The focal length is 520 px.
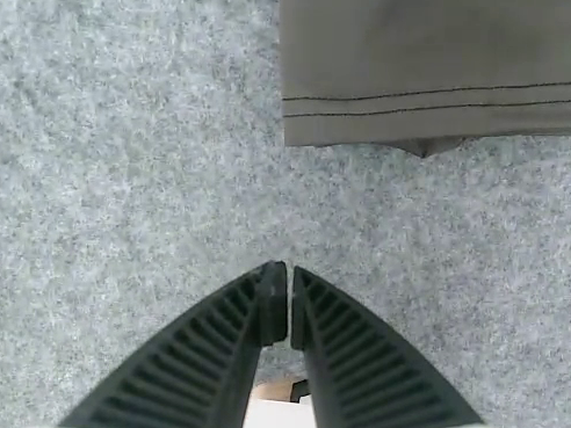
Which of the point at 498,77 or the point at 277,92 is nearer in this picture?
the point at 498,77

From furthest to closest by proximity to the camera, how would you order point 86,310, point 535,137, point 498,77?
point 86,310
point 535,137
point 498,77

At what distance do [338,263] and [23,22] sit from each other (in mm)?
176

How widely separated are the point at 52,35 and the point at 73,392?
0.168 m

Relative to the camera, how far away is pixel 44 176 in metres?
0.248

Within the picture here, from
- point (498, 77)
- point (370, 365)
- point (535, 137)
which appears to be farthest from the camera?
point (535, 137)

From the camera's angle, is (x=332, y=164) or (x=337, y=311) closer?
(x=337, y=311)

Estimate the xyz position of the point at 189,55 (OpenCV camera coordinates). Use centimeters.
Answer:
(-4.2, -7.1, 23.4)

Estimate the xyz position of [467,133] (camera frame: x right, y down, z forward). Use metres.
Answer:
(0.072, -0.032, 0.203)

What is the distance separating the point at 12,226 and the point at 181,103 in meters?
0.098

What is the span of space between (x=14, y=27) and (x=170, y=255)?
0.397 feet

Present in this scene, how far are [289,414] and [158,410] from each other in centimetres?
15.8

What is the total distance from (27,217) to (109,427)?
0.642 ft

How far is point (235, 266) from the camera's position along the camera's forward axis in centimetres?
25.1

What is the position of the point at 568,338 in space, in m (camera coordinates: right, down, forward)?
(0.138, 0.061, 0.250)

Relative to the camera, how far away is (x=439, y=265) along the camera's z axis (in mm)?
246

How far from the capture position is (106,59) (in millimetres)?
236

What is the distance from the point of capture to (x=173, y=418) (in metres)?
0.085

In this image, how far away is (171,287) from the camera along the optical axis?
10.04 inches

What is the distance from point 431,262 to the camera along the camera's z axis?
9.70 inches

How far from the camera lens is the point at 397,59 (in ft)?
0.667

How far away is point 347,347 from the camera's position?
104 mm
